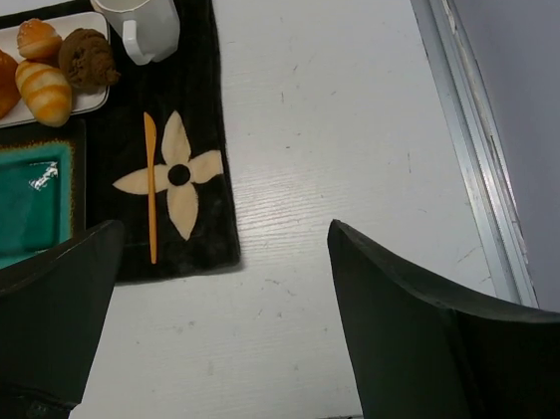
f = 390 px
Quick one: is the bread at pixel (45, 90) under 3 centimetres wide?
Nope.
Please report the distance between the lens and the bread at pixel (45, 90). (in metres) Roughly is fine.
Approximately 0.47 metres.
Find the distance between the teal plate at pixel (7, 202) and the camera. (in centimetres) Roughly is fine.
Its depth is about 49 centimetres.
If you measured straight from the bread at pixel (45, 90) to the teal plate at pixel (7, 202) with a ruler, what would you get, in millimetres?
That's roughly 152 millimetres.
